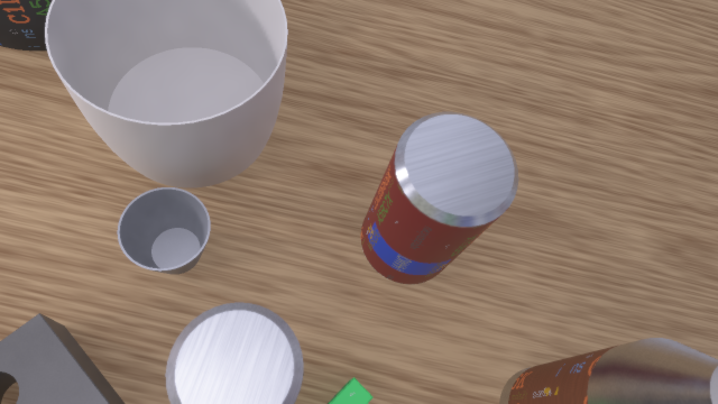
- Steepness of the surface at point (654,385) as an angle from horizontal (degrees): 65
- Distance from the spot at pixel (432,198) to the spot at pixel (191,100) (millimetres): 217
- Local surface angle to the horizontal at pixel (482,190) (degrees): 0
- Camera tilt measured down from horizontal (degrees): 65
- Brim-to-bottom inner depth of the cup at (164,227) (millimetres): 42
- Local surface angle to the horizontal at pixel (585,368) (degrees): 90
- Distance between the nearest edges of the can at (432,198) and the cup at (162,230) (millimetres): 97
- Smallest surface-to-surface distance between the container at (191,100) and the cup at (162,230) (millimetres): 13
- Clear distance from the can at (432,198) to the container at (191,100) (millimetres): 80
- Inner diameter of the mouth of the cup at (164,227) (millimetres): 50
